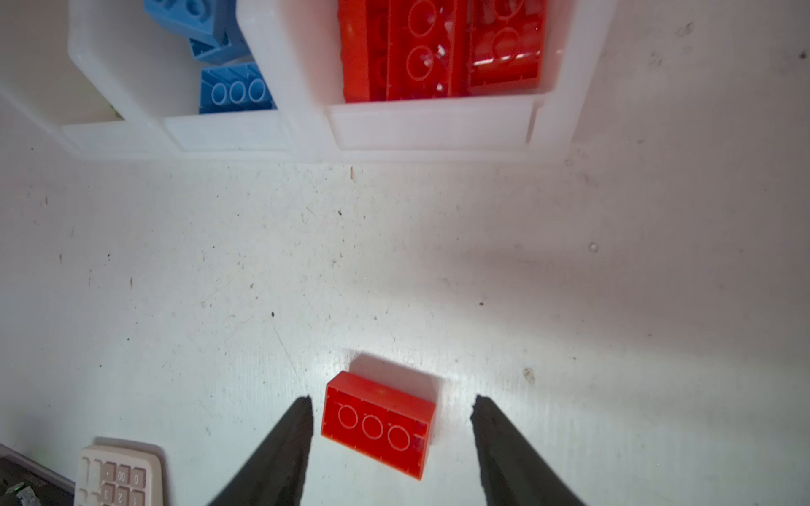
<question>Please estimate how far the red studded brick at pixel (376, 425) lies ahead of the gripper tips along its pointing axis.</question>
<answer>42 mm</answer>
<question>Gripper needs to face the red studded brick at pixel (376, 425). What's the shift across and up/down?</question>
<answer>left 6 mm, then down 69 mm</answer>
